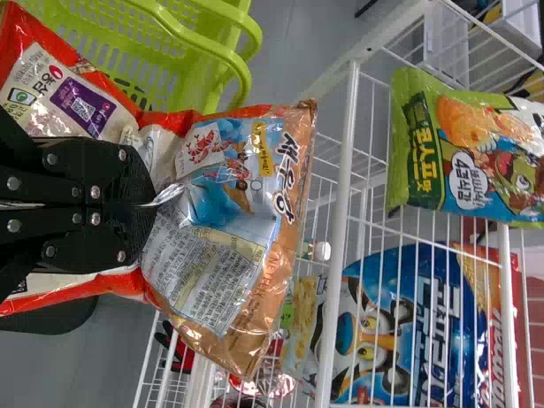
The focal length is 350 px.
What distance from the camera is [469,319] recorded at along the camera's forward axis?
41.2 centimetres

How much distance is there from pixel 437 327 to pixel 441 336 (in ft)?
0.035

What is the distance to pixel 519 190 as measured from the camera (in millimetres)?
329

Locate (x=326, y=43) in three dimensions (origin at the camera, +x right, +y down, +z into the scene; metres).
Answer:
(0.263, -0.772, 1.666)

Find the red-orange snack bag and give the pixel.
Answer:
(229, 184)

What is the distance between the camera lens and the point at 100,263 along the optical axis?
13.0cm

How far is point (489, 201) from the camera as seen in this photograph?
0.330 meters

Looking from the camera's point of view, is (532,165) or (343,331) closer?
(532,165)

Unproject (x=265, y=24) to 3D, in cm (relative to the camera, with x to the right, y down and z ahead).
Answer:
(-2.8, -79.8, 153.6)

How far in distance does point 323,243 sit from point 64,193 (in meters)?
0.681

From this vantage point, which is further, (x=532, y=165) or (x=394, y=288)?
(x=394, y=288)

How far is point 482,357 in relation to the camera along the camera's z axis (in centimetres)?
39.8

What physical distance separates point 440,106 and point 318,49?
4.711ft

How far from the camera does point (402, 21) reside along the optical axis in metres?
0.318

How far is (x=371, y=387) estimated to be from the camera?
1.408 ft

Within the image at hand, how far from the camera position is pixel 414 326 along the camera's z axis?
424 millimetres

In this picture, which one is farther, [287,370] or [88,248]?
[287,370]

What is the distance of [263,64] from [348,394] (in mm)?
1357
